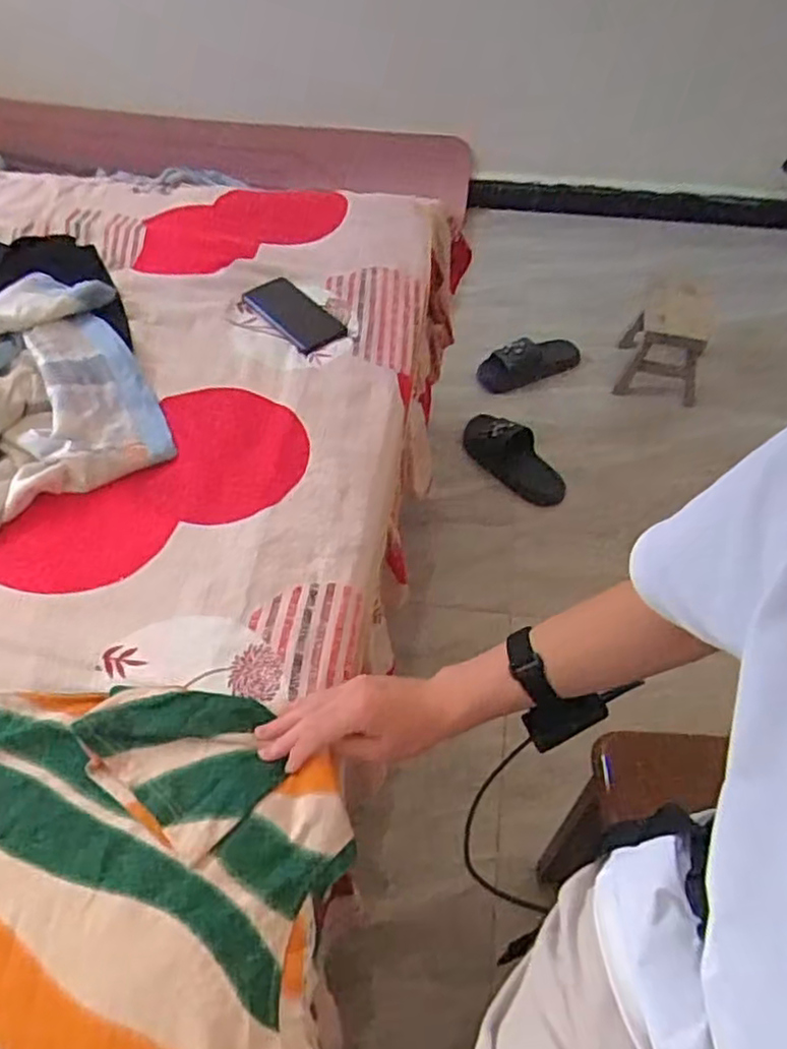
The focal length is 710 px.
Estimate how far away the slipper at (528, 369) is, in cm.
175.3
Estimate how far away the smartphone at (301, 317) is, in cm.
104.0
